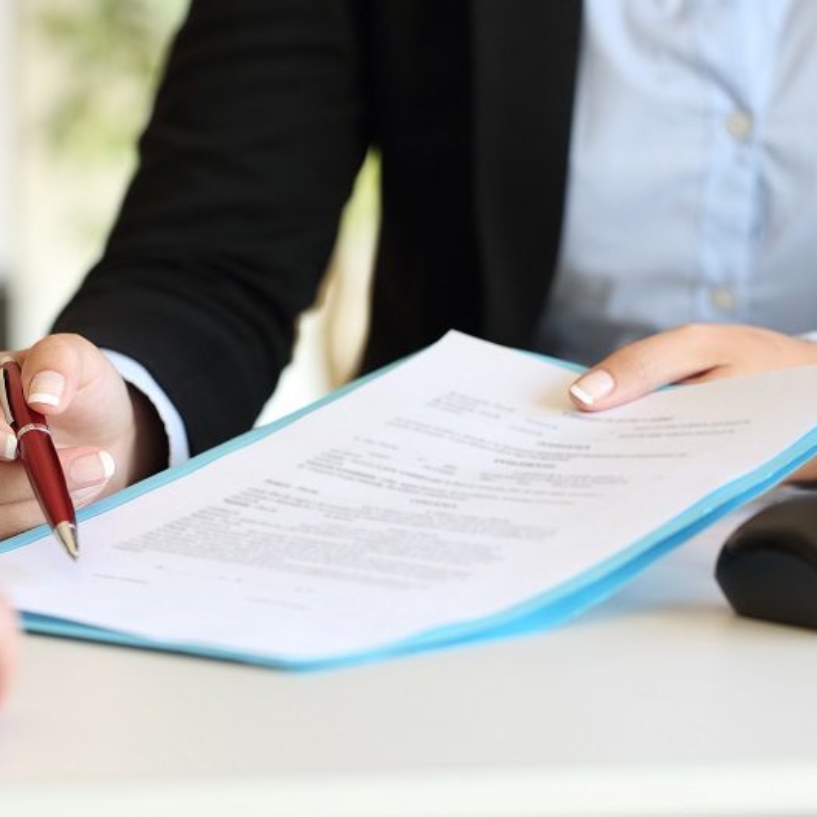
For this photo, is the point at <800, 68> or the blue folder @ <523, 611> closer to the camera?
the blue folder @ <523, 611>
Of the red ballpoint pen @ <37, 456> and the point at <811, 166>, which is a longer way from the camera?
the point at <811, 166>
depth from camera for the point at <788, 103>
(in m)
1.341 meters
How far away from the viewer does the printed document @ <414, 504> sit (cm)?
86.4 centimeters
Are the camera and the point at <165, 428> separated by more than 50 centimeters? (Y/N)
Y
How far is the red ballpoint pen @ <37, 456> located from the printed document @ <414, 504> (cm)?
14.9 centimeters
